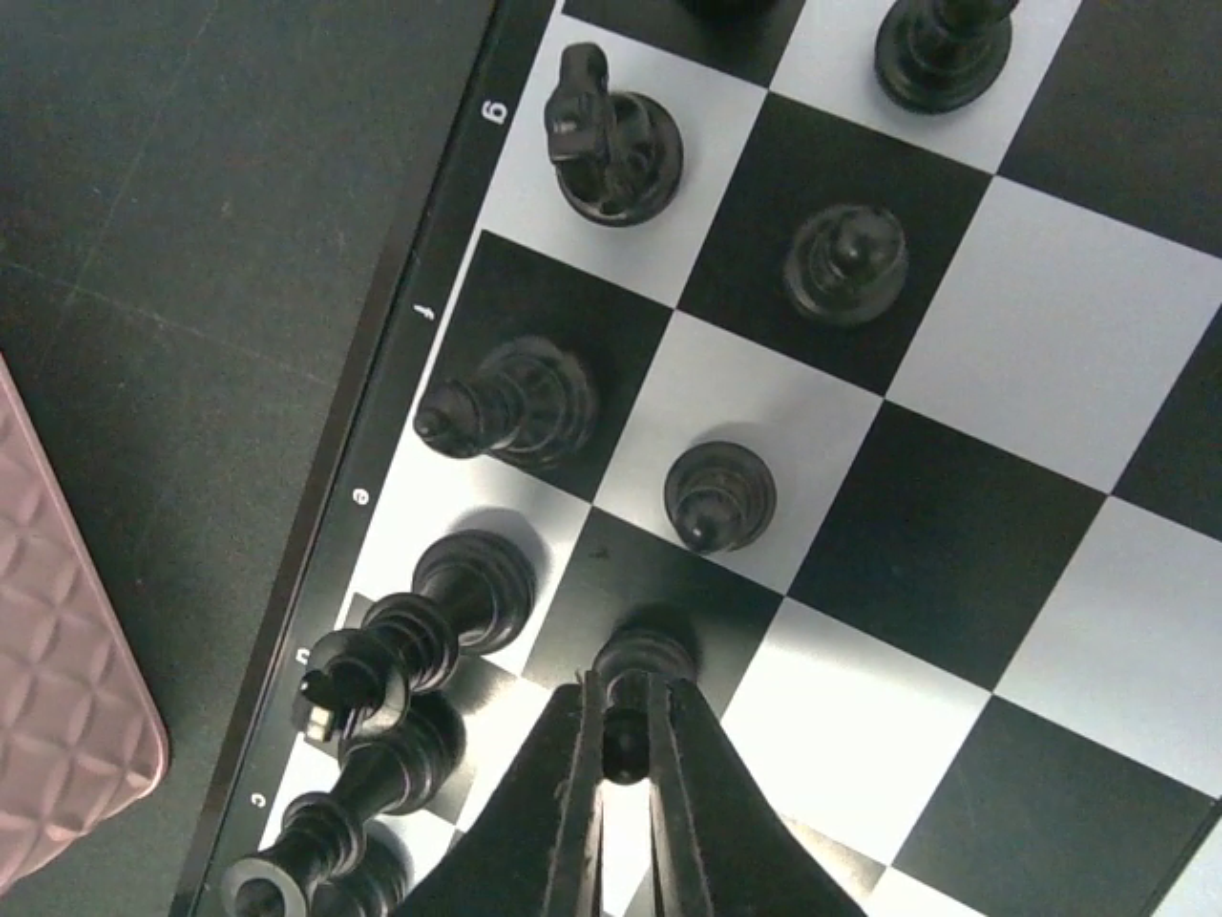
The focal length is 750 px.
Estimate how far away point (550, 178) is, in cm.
10.8
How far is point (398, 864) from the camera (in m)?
0.131
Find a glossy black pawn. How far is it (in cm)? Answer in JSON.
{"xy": [940, 48], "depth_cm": 8.8}
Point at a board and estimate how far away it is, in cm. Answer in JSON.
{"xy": [961, 650], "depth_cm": 10.5}
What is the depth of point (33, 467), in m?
0.152
